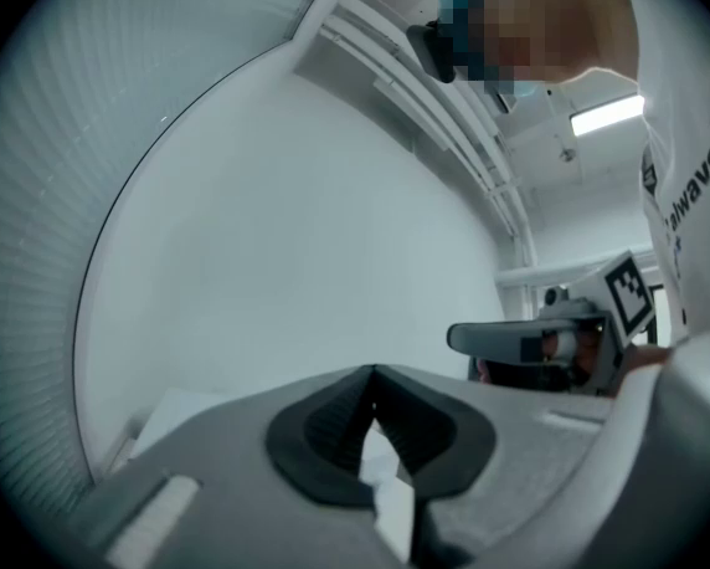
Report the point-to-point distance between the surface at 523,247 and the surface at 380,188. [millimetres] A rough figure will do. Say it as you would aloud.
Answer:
Two thousand five hundred ninety millimetres
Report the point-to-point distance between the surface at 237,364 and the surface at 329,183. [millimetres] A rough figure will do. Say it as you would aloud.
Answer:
Eight hundred forty-four millimetres
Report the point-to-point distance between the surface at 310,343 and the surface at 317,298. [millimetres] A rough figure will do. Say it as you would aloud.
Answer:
One hundred seventy-six millimetres
